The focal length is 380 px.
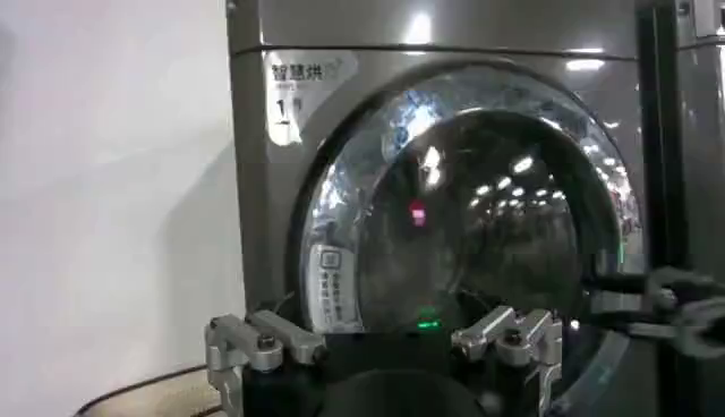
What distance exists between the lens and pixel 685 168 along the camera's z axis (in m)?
0.65

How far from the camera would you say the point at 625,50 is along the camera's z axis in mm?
624

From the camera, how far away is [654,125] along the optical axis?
2.178 ft

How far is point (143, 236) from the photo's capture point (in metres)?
1.07

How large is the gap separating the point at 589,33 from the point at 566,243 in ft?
1.12

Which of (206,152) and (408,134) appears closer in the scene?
(408,134)

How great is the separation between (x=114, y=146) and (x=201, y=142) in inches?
9.06

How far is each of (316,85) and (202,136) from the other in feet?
2.51

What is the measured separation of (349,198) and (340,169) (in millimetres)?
40

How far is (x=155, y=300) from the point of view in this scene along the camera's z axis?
3.529ft

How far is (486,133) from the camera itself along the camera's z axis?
552 millimetres

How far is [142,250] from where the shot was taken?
107.0cm

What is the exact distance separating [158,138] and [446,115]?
92.5 centimetres

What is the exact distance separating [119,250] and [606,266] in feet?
3.85

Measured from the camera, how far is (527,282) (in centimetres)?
60.6

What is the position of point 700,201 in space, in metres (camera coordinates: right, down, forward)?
(0.584, -0.021, 0.643)

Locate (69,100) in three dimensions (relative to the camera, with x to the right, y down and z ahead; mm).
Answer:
(-818, -315, 1032)

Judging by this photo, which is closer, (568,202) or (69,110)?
(568,202)

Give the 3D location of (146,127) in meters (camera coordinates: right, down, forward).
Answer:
(-0.632, -0.250, 1.083)

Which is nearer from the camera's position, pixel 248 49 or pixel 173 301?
pixel 248 49

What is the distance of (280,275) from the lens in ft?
1.62
